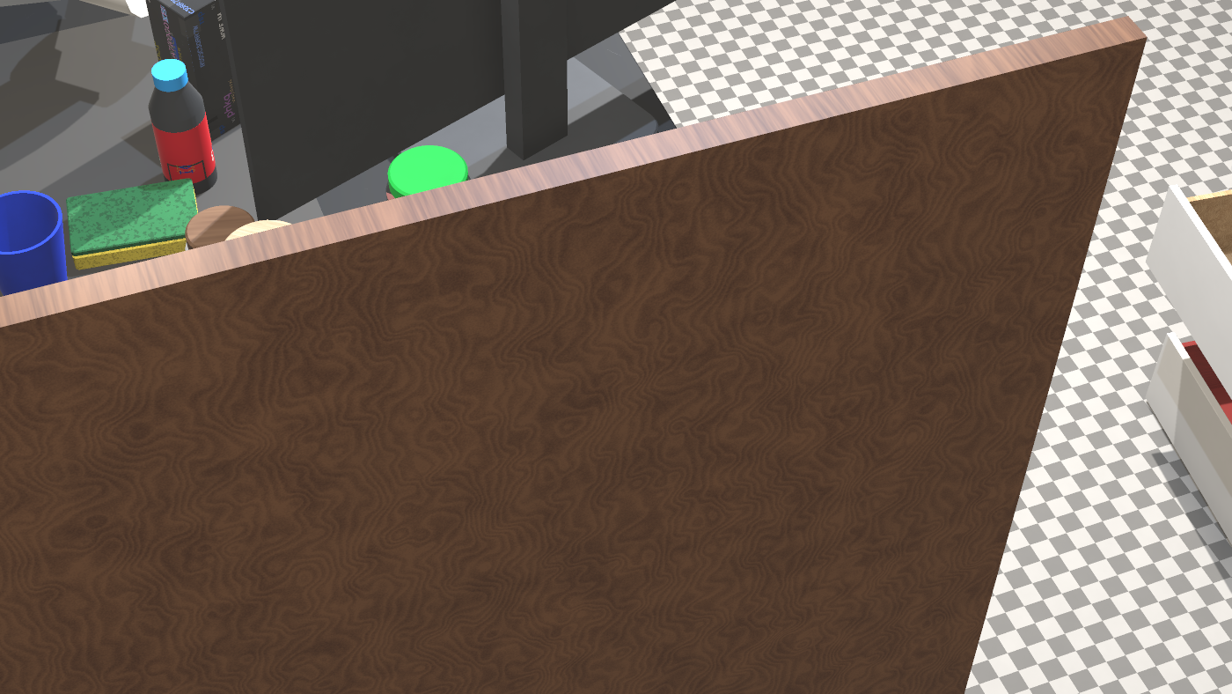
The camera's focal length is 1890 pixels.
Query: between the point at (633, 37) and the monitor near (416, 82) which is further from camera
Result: the point at (633, 37)
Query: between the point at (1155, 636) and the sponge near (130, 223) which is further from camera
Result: the point at (1155, 636)
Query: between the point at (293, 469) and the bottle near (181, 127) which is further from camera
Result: the bottle near (181, 127)
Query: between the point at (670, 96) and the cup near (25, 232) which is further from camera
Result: the point at (670, 96)
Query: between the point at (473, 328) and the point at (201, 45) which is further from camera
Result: the point at (201, 45)
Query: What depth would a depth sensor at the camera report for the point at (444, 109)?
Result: approximately 170 cm
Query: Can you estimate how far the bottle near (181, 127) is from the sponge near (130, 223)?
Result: approximately 10 cm
